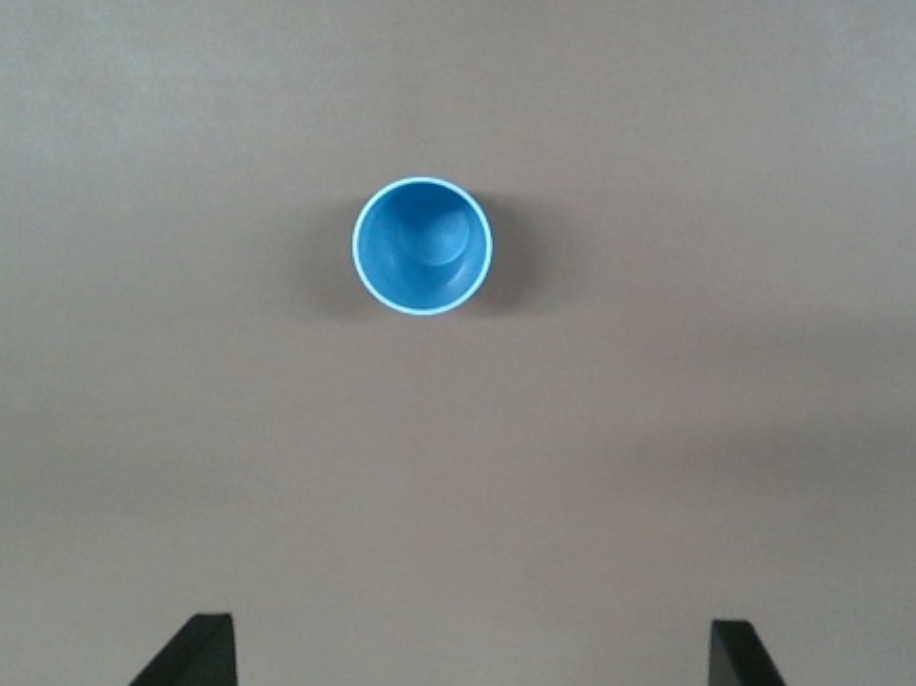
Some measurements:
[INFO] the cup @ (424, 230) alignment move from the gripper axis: Left 6 centimeters, up 9 centimeters
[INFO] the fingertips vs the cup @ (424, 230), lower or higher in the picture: Lower
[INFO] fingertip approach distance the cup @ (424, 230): 40 centimeters
